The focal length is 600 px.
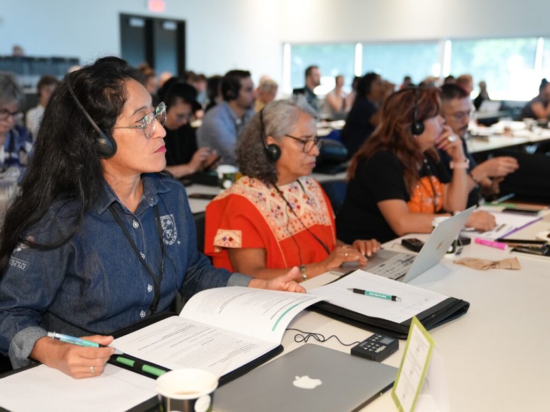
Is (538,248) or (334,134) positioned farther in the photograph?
(334,134)

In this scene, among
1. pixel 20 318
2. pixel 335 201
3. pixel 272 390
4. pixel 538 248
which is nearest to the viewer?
pixel 272 390

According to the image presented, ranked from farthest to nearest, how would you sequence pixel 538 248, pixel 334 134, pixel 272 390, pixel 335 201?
pixel 334 134 → pixel 335 201 → pixel 538 248 → pixel 272 390

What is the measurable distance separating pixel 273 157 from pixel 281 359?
111 centimetres

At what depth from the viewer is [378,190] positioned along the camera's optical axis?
250 centimetres

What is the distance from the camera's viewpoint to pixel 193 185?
3.50 metres

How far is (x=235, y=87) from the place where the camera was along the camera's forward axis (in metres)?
5.07

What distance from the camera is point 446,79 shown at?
765 cm

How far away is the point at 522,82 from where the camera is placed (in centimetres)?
1169

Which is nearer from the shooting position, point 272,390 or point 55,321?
point 272,390

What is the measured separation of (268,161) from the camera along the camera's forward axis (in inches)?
88.5

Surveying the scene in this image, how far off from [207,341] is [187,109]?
3310 millimetres

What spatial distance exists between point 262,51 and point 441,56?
3.95 m

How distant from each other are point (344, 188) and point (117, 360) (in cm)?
215

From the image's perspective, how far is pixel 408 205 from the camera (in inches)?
105

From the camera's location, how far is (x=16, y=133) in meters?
3.47

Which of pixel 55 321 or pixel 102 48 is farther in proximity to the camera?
pixel 102 48

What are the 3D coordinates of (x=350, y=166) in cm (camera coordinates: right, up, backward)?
(33, 18, -265)

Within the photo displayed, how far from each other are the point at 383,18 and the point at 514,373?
12.2m

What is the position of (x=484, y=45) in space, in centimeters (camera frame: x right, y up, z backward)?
(413, 317, -1175)

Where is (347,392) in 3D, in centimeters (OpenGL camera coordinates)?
(13, -34, -110)

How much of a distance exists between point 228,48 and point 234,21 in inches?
24.2

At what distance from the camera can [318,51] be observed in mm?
13922
